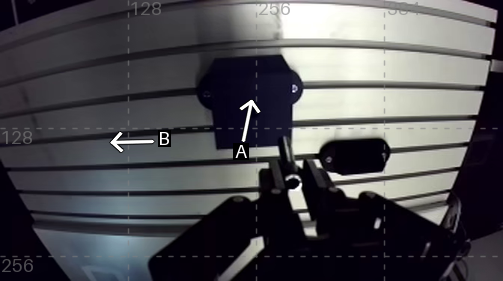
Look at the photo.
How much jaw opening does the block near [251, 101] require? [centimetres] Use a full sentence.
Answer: In reality, the block near [251, 101] is 10.8 cm wide.
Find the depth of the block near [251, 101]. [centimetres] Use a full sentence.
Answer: The camera's distance to the block near [251, 101] comes out to 25.6 cm.
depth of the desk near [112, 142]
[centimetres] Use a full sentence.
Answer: The z-distance from the camera to the desk near [112, 142] is 35.8 cm.
